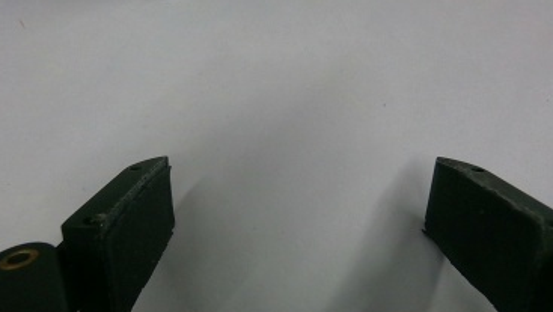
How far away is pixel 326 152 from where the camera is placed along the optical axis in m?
0.127

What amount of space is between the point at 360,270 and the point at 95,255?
0.277 ft

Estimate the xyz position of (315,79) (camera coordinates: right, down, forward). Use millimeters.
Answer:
(17, -33, 139)

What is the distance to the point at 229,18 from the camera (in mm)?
152

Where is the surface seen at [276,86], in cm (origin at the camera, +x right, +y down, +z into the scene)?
(0.0, -2.9, 13.7)

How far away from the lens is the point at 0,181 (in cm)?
11.6

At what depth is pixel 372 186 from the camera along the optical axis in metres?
0.124

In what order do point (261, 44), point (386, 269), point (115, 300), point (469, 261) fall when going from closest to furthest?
point (115, 300), point (469, 261), point (386, 269), point (261, 44)

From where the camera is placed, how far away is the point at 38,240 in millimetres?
110

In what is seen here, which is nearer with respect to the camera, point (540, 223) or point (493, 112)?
point (540, 223)

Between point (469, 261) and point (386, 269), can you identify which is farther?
point (386, 269)

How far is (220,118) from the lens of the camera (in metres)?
0.130

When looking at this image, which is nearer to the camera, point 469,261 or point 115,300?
point 115,300

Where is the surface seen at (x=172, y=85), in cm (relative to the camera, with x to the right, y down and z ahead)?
(-4.4, -3.0, 13.6)

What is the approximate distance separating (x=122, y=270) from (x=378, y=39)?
0.446 ft

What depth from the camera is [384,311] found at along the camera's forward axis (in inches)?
4.24

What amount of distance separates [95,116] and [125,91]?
1.6 centimetres

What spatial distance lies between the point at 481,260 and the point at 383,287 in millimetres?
37

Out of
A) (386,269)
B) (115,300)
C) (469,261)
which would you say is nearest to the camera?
(115,300)

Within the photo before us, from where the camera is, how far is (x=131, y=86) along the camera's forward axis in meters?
0.135

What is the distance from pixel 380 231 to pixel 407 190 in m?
0.019

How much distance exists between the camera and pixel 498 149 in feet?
0.427

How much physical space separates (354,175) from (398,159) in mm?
19
